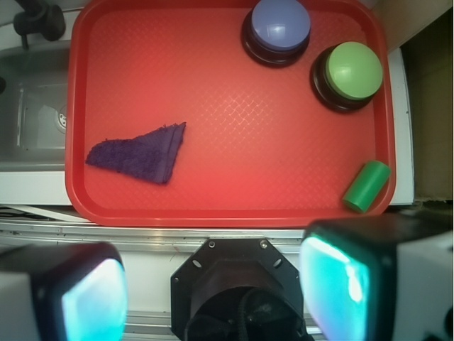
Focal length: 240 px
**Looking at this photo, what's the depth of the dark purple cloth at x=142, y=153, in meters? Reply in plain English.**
The z-distance from the camera to the dark purple cloth at x=142, y=153 is 0.281 m.

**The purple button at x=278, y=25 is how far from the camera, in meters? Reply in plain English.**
The distance between the lens and the purple button at x=278, y=25 is 0.269 m.

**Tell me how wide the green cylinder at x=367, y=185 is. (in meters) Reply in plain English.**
Side to side, the width of the green cylinder at x=367, y=185 is about 0.034 m.

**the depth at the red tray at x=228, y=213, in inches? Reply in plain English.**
From the viewpoint of this photo, the red tray at x=228, y=213 is 11.3 in away.

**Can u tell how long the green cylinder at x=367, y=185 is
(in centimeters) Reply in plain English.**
Along its longest axis, the green cylinder at x=367, y=185 measures 6.8 cm.

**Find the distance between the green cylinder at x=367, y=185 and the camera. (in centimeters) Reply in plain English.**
The distance from the camera to the green cylinder at x=367, y=185 is 27.6 cm.

